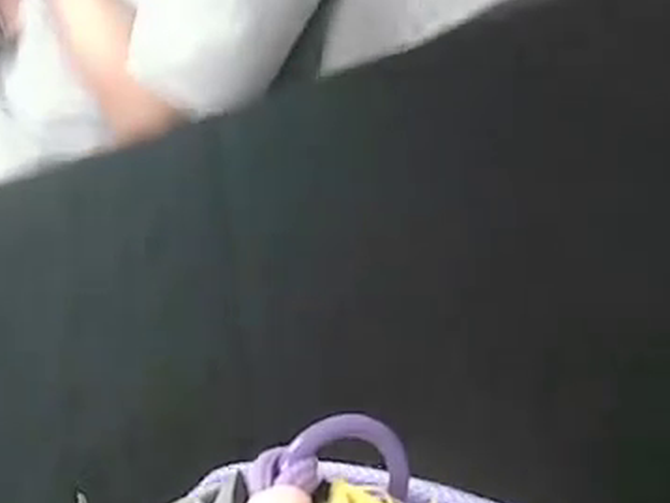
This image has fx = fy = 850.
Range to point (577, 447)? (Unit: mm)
370 millimeters

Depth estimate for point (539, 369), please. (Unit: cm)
39.6 centimeters

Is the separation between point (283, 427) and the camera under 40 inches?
yes

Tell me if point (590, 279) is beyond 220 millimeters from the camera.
yes

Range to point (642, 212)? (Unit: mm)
428 millimeters

